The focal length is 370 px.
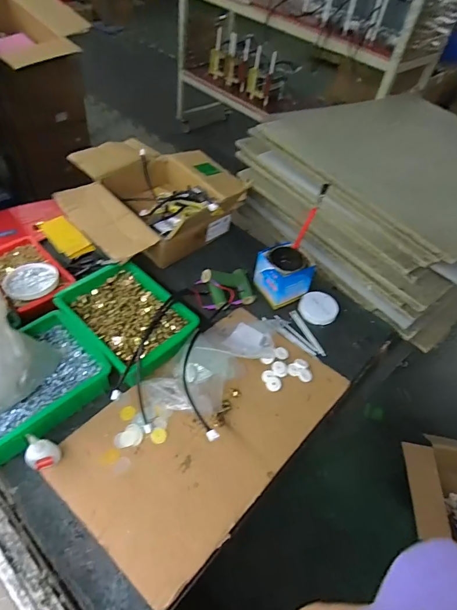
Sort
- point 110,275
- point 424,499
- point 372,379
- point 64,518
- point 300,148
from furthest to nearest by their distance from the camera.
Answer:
point 372,379, point 424,499, point 300,148, point 110,275, point 64,518

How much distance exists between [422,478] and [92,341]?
42.94 inches

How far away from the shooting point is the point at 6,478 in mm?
576

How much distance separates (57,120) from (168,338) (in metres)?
1.647

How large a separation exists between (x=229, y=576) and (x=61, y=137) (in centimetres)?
199.4

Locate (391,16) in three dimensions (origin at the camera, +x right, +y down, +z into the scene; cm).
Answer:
(70.7, -125.1, 161.4)

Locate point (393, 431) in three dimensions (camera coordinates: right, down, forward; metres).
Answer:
(0.658, 0.502, 1.487)

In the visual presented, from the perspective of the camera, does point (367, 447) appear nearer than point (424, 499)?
No

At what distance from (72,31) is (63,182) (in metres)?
0.667

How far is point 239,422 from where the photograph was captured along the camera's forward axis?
664 mm

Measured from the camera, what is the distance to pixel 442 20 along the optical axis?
1.634m

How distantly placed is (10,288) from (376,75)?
176.2 centimetres

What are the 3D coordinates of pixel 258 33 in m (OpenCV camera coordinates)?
(0.167, -1.516, 2.082)

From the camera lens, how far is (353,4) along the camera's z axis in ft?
5.754

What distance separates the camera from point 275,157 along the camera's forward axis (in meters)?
0.946

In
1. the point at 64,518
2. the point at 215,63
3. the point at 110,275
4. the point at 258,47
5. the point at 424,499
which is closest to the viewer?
the point at 64,518

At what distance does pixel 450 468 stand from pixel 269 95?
7.081ft

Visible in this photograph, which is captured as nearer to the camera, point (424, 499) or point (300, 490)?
point (424, 499)

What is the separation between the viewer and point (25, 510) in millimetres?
544

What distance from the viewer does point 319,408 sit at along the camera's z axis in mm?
702

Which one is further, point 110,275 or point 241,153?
point 241,153

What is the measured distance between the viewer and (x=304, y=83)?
2.246m

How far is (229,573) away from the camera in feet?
3.374
